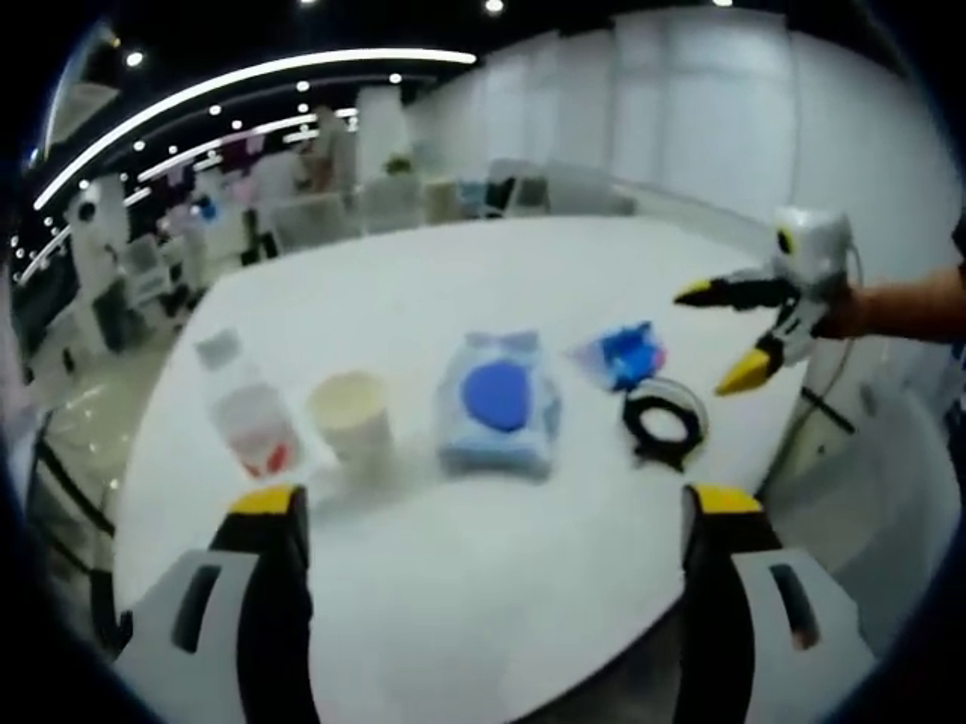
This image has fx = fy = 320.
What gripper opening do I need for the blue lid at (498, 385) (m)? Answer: 0.076 metres
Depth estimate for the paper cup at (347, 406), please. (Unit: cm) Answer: 23.8 centimetres
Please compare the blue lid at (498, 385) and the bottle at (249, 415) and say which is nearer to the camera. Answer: the bottle
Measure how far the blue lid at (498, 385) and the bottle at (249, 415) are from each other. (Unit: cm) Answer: 26.5 centimetres
